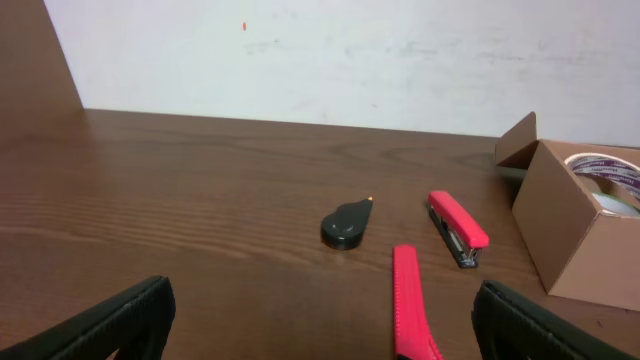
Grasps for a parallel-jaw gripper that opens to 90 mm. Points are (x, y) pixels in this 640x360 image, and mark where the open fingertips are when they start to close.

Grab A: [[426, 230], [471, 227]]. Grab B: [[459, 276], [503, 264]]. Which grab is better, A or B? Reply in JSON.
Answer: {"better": "A", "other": "slips"}

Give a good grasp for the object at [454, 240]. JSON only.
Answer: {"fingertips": [[445, 261], [488, 249]]}

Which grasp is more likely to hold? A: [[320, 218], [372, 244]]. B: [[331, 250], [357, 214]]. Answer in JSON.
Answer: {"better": "A", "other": "finger_hits_object"}

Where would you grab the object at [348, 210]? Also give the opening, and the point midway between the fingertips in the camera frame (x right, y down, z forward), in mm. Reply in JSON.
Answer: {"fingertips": [[324, 210], [375, 248]], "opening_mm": 81, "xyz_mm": [30, 53, 363]}

